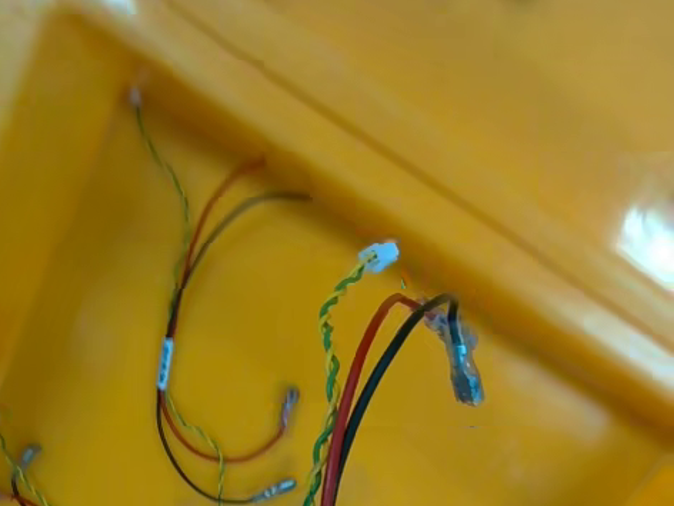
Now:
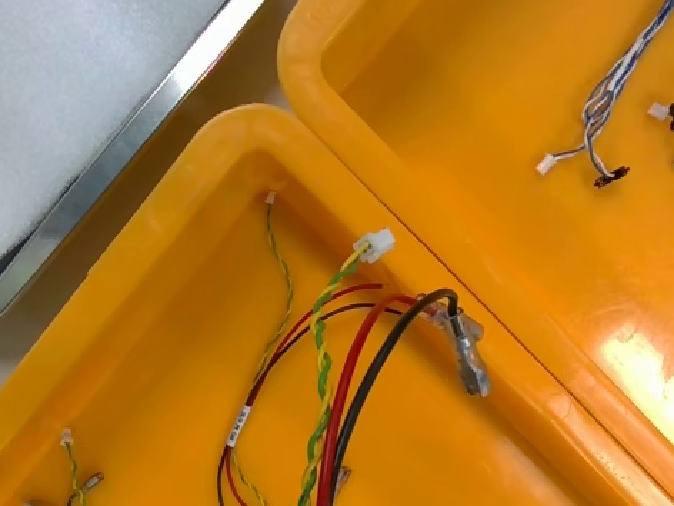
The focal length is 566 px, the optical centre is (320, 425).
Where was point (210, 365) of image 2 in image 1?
[119, 302]
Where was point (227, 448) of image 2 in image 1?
[159, 391]
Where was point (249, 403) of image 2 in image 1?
[170, 336]
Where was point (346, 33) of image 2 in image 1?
out of view
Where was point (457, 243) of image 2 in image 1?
[326, 75]
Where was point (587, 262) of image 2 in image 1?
[520, 88]
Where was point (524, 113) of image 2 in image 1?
out of view
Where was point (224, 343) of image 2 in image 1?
[128, 275]
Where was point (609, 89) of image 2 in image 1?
out of view
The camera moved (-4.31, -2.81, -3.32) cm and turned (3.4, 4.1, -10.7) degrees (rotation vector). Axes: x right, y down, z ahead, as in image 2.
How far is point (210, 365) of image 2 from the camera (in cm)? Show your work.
In image 1: (119, 302)
Lens distortion: small
With the camera's turn undone = (119, 302) rotated by (-3.4, -4.1, 10.7) degrees = (99, 294)
Disparity in x = 99 - 210 = -111 px
Pixels from centre = 99 - 320 = -221 px
Depth = (focal length * move right - pixels from centre * move ahead) / disparity = (566 * (-4.31) - (-221) * (-3.32)) / (-111) = (-2439.46 - 733.72) / (-111) = -3173.18 / (-111) = 28.6 cm
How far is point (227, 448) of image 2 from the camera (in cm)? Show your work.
In image 1: (159, 391)
Lens distortion: small
With the camera's turn undone = (159, 391) rotated by (-3.4, -4.1, 10.7) degrees = (121, 390)
Disparity in x = 121 - 227 = -106 px
Pixels from centre = 121 - 320 = -199 px
Depth = (focal length * move right - pixels from centre * move ahead) / disparity = (566 * (-4.31) - (-199) * (-3.32)) / (-106) = (-2439.46 - 660.68) / (-106) = -3100.14 / (-106) = 29.2 cm
